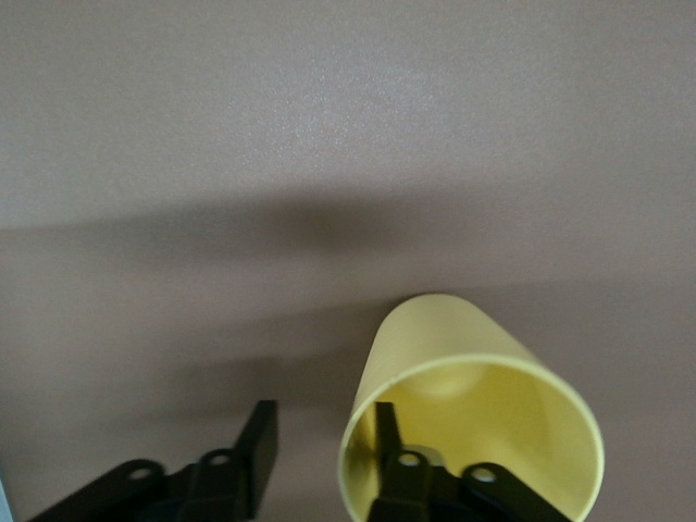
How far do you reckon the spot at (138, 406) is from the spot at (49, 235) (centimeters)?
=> Best guess: 8.7 centimeters.
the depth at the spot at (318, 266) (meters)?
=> Maybe 0.187 meters.
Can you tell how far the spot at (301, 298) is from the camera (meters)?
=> Estimated at 0.191 meters.
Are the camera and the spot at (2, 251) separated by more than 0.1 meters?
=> yes
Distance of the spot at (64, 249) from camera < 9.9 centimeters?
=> no
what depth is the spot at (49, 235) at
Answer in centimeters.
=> The camera is 18.0 centimeters from the spot at (49, 235).
